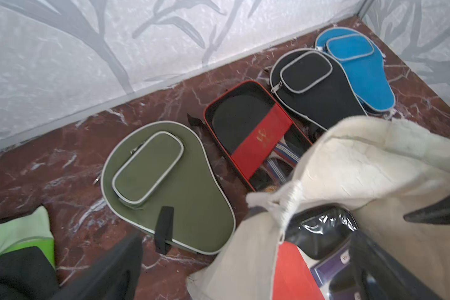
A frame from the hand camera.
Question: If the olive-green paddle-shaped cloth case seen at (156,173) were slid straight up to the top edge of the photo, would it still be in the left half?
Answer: Yes

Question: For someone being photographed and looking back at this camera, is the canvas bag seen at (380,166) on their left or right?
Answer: Left

